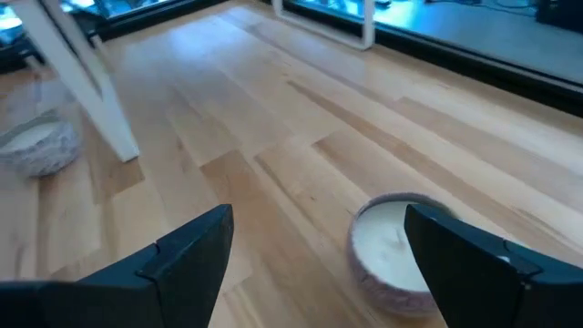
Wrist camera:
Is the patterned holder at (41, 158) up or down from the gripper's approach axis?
Down.

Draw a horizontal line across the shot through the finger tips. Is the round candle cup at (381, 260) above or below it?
Below.

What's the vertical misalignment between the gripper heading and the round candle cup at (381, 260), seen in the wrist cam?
Down: 41 mm.

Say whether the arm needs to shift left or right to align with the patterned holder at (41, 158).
Left.

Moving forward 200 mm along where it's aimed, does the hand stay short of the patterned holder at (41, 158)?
No.

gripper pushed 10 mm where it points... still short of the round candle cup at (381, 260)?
Yes.

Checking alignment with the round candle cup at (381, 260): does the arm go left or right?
Right.

